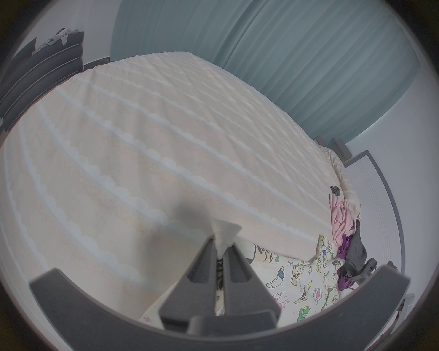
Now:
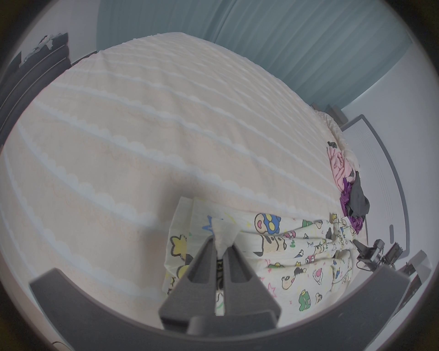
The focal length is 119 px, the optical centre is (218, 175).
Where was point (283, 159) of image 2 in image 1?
[275, 241]
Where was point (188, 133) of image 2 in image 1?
[149, 228]
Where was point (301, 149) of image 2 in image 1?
[300, 214]
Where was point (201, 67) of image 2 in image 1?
[195, 104]
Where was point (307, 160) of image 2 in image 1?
[305, 227]
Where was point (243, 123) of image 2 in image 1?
[230, 198]
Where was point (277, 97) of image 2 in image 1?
[281, 140]
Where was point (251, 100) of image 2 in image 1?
[250, 153]
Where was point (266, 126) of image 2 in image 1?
[261, 195]
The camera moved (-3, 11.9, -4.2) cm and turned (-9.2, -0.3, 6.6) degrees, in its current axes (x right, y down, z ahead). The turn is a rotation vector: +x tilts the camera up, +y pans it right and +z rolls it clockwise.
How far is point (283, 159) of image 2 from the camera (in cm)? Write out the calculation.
Match in image 1: (275, 241)
Lens distortion: too large to triangulate
Estimated depth ≈ 25.6 cm
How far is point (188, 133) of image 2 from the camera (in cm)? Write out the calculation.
Match in image 1: (149, 228)
Lens distortion: too large to triangulate
Estimated depth ≈ 17.7 cm
